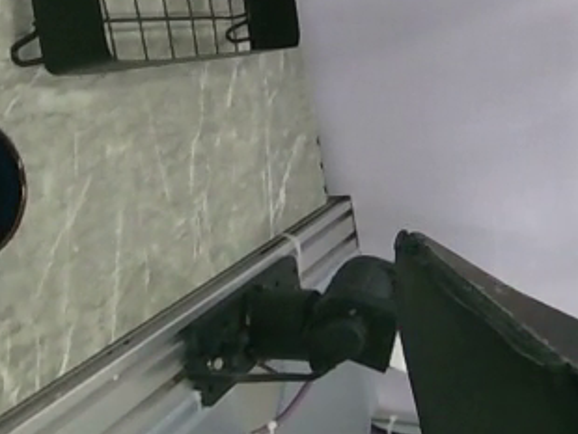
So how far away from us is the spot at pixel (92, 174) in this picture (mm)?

493 mm

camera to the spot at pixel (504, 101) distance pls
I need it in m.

0.817 m

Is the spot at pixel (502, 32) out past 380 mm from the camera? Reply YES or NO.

YES

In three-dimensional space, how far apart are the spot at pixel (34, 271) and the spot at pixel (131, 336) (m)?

0.108 m

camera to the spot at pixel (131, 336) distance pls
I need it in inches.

20.7 in

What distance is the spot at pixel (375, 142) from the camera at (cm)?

88.8 cm

